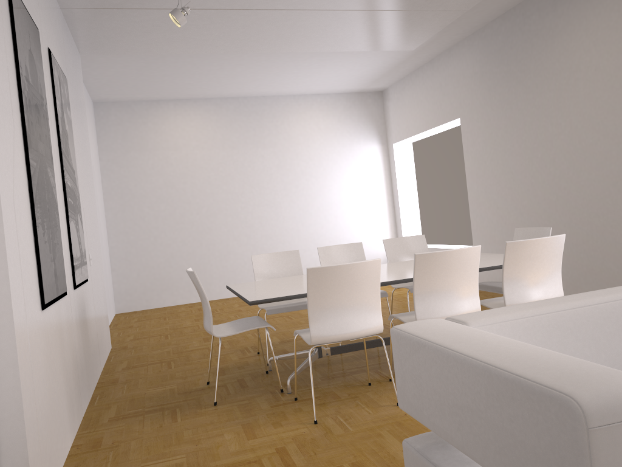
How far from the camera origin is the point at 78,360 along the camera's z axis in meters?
3.80

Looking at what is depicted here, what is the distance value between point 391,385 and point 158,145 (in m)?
6.71

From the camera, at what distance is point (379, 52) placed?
7783 mm

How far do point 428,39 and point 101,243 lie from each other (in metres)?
5.32

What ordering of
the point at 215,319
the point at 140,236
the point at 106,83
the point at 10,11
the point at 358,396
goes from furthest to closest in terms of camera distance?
the point at 140,236 > the point at 106,83 > the point at 215,319 > the point at 358,396 > the point at 10,11

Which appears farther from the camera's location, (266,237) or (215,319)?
(266,237)

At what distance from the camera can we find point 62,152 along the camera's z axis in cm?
399

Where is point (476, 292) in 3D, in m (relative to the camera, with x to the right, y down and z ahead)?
(1.09, 0.46, 3.54)

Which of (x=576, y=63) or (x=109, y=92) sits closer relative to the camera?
(x=576, y=63)

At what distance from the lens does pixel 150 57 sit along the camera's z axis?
6937mm

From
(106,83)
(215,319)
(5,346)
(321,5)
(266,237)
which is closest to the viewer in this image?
(5,346)

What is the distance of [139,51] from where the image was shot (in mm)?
6153

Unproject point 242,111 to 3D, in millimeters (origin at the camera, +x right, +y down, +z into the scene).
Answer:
(-1212, -1960, 9554)

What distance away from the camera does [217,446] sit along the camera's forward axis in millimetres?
3017

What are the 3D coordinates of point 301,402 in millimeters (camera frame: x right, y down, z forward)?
(-63, 1201, 3585)

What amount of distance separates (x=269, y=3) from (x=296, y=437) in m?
3.98

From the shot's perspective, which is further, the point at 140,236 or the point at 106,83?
the point at 140,236

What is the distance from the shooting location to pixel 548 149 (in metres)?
6.18

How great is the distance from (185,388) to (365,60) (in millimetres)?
5693

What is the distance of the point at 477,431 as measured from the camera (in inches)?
48.9

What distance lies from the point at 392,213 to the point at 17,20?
8053mm

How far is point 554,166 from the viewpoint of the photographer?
6125 millimetres

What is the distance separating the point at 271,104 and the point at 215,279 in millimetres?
3259
